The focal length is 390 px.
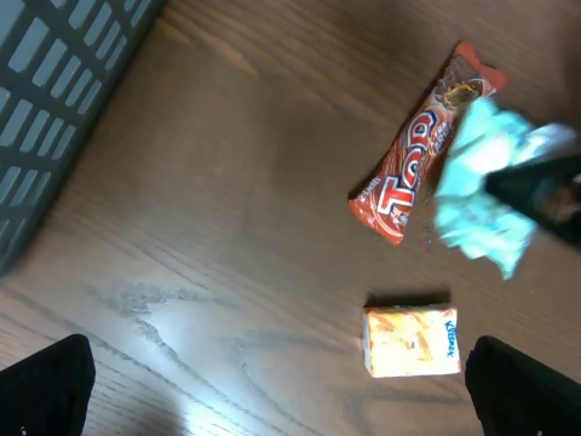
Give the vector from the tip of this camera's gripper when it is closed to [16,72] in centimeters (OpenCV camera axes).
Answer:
(-12.7, -10.4, 8.7)

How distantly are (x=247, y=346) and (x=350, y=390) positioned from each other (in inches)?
3.77

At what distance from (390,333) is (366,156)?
0.147 m

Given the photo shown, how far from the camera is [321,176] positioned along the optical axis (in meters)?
0.335

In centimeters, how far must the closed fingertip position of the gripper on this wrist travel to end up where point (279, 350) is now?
24.7

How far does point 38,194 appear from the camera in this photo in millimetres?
275

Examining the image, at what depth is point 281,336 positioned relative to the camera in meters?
0.330

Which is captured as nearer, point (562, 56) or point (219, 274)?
point (219, 274)

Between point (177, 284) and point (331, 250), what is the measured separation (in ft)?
0.431

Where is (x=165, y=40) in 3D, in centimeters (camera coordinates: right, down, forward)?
(-10.5, -14.8, 32.4)

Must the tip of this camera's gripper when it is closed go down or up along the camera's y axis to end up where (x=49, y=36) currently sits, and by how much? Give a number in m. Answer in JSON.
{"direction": "up", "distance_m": 0.125}

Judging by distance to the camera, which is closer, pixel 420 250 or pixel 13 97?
pixel 13 97

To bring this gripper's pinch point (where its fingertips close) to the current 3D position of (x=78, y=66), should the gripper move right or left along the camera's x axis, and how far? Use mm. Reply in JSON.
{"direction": "left", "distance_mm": 125}

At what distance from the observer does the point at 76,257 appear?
315 mm

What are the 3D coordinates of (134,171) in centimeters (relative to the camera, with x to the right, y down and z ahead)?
(-12.8, -3.8, 32.0)

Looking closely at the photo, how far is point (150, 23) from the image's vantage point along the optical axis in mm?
323

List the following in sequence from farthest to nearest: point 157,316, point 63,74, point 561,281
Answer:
point 561,281 > point 157,316 > point 63,74

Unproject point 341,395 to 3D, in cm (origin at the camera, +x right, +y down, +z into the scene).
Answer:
(4.4, 15.1, 33.4)

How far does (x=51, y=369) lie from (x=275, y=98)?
287mm

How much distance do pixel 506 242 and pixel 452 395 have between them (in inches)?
5.54

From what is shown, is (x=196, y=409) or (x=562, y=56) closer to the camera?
(x=196, y=409)

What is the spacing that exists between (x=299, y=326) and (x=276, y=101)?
0.191 metres

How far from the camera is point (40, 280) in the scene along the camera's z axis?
1.022 ft

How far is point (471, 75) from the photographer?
0.331 meters

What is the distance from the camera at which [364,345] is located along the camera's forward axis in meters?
0.325

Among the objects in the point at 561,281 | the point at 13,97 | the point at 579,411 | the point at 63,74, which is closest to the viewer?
the point at 579,411

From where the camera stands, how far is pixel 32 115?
0.703 ft
